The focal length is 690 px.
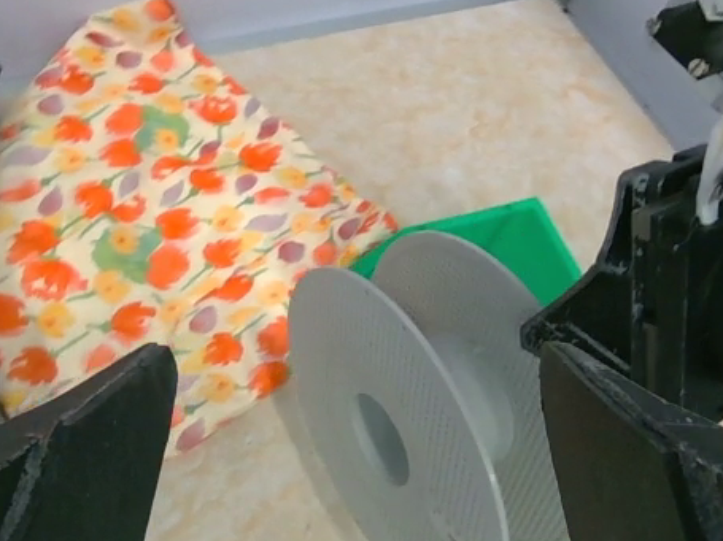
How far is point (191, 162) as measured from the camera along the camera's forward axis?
2.092 feet

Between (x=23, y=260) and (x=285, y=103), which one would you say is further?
(x=285, y=103)

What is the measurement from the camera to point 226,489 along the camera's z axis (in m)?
0.52

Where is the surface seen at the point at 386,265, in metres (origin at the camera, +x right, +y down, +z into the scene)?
(0.015, -0.003, 0.413)

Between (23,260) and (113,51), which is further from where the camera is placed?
(113,51)

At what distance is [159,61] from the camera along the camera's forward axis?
2.276 feet

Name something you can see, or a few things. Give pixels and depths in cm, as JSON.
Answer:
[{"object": "spool", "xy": [396, 432], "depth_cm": 36.4}]

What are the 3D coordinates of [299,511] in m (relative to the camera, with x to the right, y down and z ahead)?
(-0.048, 0.184, 0.523)

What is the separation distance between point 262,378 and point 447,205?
273mm

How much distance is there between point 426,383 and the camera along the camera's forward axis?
0.31 metres

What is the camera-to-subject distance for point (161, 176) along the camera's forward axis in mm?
619

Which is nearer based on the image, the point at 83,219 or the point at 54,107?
the point at 83,219

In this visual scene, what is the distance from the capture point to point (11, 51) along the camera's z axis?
0.65 meters

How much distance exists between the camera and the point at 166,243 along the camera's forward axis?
59.4 cm

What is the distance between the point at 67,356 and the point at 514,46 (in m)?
0.63

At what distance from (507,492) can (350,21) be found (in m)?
0.61

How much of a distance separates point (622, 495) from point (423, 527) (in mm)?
283

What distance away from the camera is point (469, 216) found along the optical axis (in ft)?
1.97
